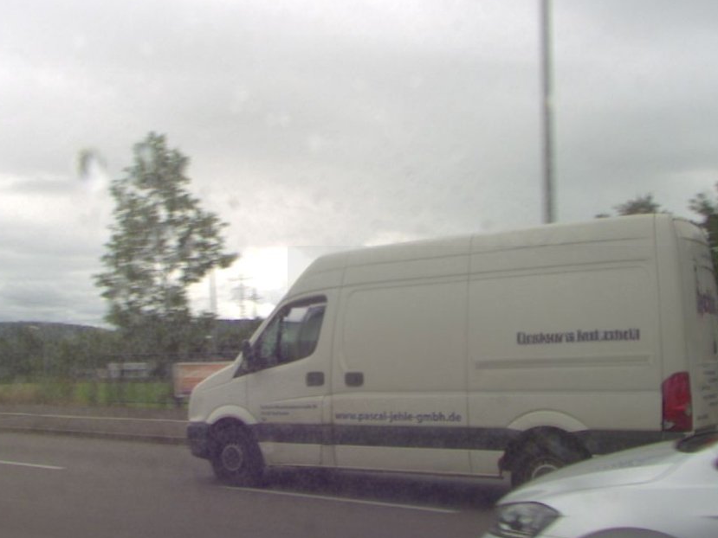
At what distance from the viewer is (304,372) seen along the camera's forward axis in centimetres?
921

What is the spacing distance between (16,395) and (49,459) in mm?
12098

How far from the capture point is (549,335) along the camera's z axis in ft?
26.0

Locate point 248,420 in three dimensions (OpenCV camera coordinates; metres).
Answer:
(-1.31, 1.71, 9.81)

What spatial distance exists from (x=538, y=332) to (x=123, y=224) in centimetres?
1519

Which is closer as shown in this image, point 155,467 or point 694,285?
point 694,285

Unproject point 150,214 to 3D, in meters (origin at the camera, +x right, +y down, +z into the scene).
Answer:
(-5.53, -1.40, 22.19)

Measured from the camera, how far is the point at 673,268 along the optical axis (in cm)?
756

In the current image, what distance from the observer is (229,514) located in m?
7.88

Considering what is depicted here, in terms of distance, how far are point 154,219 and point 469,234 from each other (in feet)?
46.0

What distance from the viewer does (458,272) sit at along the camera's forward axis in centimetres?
849

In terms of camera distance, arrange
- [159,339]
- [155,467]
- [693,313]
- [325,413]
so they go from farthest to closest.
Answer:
[159,339] → [155,467] → [325,413] → [693,313]

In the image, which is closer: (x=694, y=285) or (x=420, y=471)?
(x=694, y=285)

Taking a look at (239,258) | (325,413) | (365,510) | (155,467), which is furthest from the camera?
(239,258)

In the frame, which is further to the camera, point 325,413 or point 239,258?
point 239,258

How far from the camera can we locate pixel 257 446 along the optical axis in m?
9.43

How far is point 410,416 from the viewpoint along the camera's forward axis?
8.50 metres

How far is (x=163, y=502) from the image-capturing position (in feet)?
27.7

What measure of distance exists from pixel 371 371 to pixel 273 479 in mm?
1707

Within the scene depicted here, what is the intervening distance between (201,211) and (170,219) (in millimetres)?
845

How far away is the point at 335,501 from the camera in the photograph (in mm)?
8689

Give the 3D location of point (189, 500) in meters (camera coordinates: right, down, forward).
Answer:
(-1.80, 2.36, 8.72)

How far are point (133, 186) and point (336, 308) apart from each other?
45.2 feet
